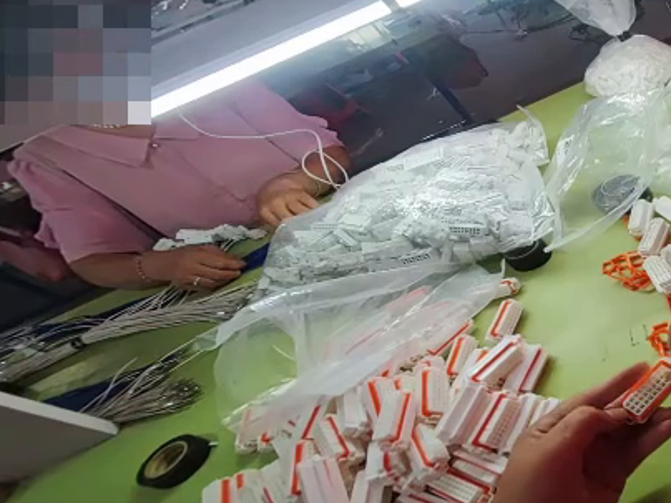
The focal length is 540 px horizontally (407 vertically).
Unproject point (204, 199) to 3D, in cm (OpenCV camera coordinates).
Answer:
(-19.8, -12.1, 117.4)

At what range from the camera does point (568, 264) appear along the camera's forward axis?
52.4cm

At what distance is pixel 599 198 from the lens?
54.0 centimetres

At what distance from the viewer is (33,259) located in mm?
2858

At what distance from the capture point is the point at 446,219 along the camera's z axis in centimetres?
58.3

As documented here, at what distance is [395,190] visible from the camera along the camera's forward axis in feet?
2.12

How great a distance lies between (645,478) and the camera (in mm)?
295

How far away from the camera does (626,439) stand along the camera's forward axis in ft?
1.00

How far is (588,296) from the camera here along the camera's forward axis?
470 mm

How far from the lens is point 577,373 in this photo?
1.352ft
